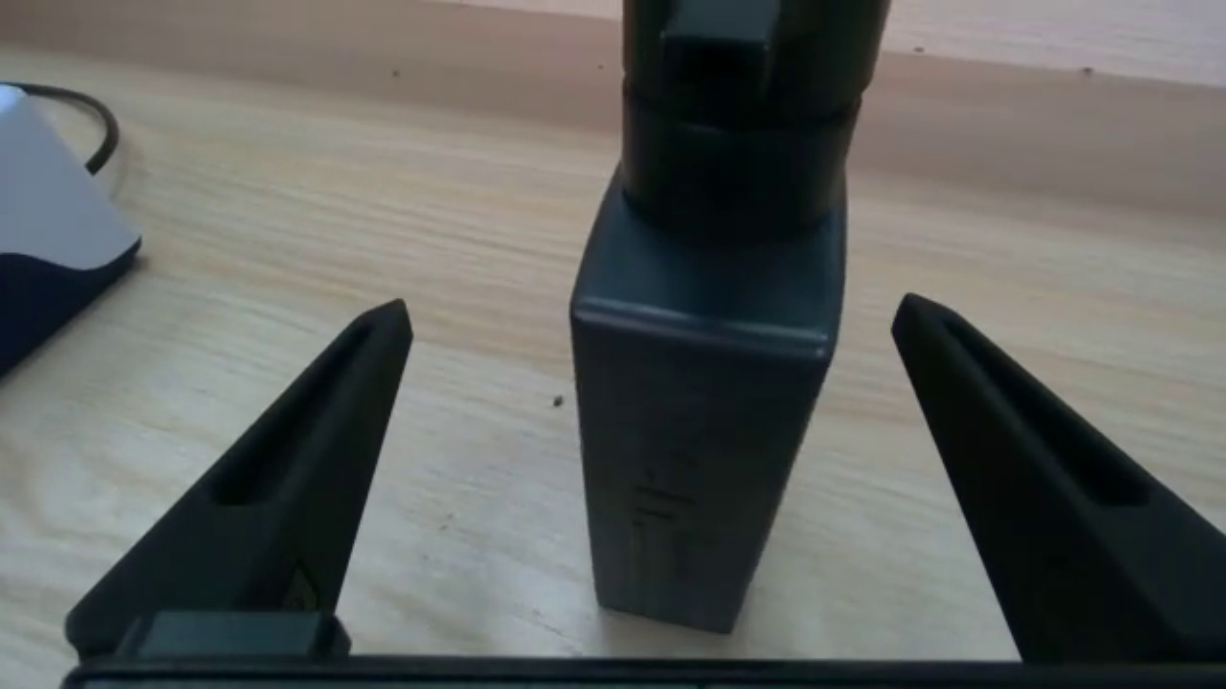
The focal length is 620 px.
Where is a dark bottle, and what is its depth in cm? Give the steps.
Pixel: (709, 286)
Opposite edges: (577, 280), (838, 321)
Size in the image = √((838 − 577)² + (321 − 280)²) = 264 px
Real size ≈ 3.4 cm
Depth = focal length × real size ÷ size in the image = 620 × 3.4 ÷ 264 = 8.0 cm
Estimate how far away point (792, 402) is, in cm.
8.2
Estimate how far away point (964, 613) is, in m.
0.156
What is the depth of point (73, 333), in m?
0.217
